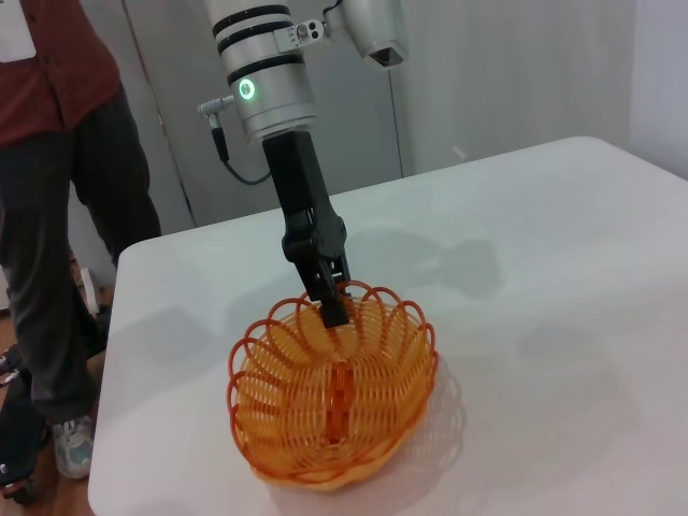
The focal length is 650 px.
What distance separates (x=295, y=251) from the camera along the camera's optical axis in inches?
17.10

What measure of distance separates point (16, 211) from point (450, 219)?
2.978 ft

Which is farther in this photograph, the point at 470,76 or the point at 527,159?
the point at 470,76

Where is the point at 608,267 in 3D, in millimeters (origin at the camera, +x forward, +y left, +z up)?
(594, -233, -6)

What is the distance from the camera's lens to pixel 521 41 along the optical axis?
1.05 meters

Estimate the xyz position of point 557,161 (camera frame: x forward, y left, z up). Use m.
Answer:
(0.817, -0.257, 0.123)

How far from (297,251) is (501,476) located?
0.631ft

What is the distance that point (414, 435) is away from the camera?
44.3 centimetres

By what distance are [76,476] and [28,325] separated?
1.406ft

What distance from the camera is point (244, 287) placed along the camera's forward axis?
0.65 m

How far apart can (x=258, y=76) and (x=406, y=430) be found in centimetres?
24.1

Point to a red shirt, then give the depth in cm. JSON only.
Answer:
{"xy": [56, 88], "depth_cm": 121.9}

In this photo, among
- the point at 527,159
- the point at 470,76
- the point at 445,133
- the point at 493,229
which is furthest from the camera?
the point at 445,133

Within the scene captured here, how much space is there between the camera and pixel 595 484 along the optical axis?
0.39m

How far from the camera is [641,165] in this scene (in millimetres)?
777

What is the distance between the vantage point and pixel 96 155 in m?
1.37

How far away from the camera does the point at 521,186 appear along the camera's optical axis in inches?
30.19

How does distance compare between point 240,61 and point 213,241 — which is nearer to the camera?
point 240,61
